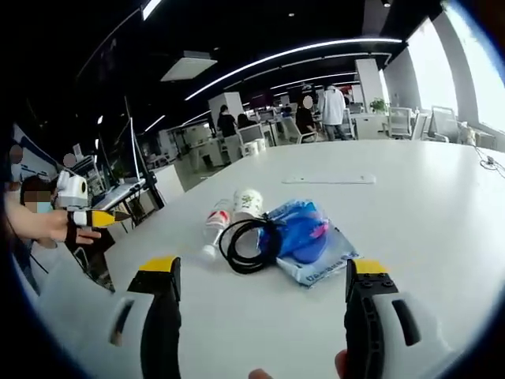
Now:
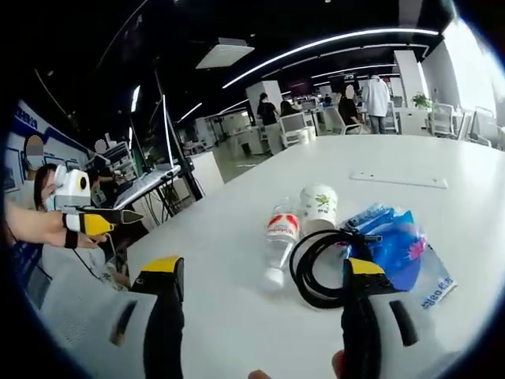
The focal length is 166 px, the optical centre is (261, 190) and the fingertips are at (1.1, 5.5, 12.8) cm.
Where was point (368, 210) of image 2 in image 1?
[285, 204]
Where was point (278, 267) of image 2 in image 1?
[212, 245]
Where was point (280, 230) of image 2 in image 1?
[213, 220]
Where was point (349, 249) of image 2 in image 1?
[260, 232]
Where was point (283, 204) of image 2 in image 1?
[220, 203]
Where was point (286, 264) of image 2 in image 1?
[217, 243]
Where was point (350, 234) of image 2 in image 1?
[264, 222]
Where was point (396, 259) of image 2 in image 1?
[302, 239]
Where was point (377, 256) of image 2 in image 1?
[286, 237]
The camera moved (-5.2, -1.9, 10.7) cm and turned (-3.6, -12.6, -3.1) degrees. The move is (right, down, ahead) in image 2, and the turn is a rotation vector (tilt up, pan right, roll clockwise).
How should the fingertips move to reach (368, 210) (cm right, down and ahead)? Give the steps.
In image 1: (285, 204)
Lens distortion: too large to triangulate
Depth by eye ~ 23.7 cm
Right of the camera ~ 18.1 cm
Down from the camera ~ 3.4 cm
From the fingertips = (right, down, depth) - fingertips = (18.1, 3.4, 23.7) - (1.1, 5.5, 12.8) = (17.0, -2.1, 10.9) cm
Between the fingers? no
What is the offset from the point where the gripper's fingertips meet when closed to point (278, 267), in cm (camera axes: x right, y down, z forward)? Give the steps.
In image 1: (212, 245)
Lens distortion: small
With the camera's turn undone = (212, 245) rotated by (3.6, 12.6, 3.1) degrees = (248, 230)
Shift in y = 230 - 267 = -37 px
Pixels from centre = 230 - 190 = 40 px
Depth = (focal length * move down - pixels from centre * move ahead) / shift = (166 * (-1.9) - 40 * 10.7) / (-37) = (-315.4 - 428) / (-37) = -743.4 / (-37) = 20.1 cm
Right of the camera ~ 2.3 cm
Down from the camera ~ 10.1 cm
From the fingertips = (right, down, depth) - fingertips = (2.3, 10.1, 20.1) - (1.1, 5.5, 12.8) = (1.2, 4.6, 7.3) cm
Between the fingers? no
